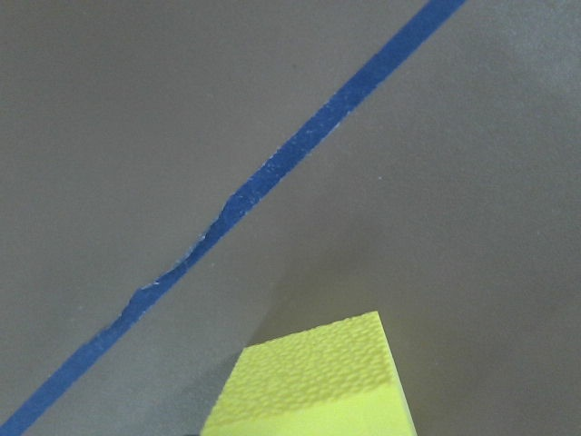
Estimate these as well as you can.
Pixel (211, 178) — depth? (Unit: cm) Number only.

17.9

What's the depth to pixel (135, 336)? (Unit: cm) Number only.

19.1

camera to pixel (388, 209) distance pls
(Unit: cm) Number only.

17.2

How far is pixel (388, 209) from pixel (211, 178)? (Unit: cm) Number only.

7.6

